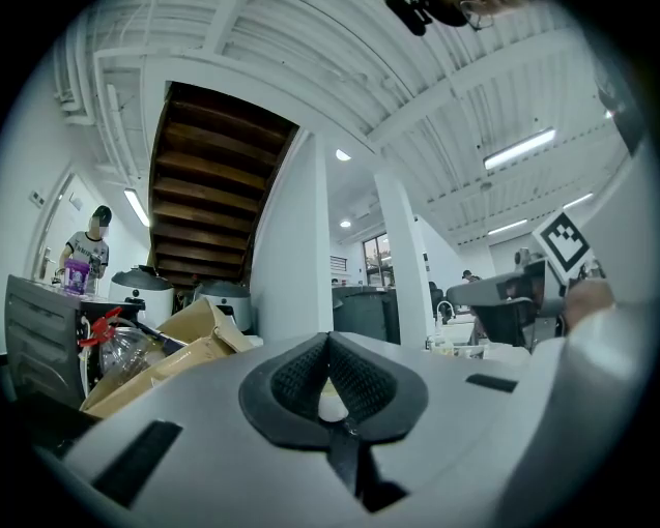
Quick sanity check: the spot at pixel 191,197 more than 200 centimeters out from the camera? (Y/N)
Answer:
N.
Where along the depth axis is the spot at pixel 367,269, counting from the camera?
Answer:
587.8 centimeters.
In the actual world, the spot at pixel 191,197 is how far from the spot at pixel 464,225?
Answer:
575.2 centimeters.
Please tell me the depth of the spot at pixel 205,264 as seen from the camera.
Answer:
184.8 centimeters.
